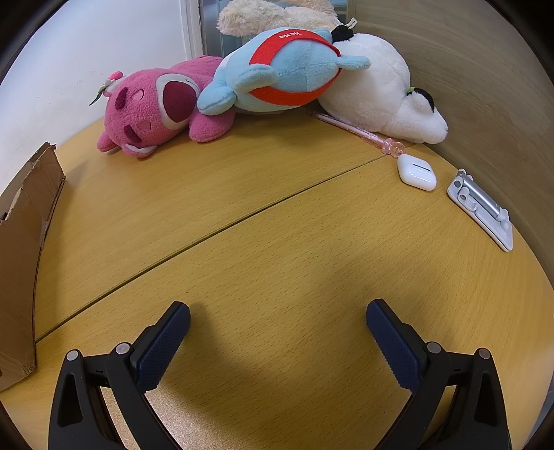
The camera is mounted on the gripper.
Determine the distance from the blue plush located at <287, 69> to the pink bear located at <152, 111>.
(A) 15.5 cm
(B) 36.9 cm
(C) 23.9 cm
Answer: A
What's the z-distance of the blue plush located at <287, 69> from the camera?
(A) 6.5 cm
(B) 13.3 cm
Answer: B
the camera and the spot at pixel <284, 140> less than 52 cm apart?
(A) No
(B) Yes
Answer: B
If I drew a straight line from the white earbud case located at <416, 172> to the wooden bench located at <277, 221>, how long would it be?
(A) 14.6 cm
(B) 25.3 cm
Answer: A
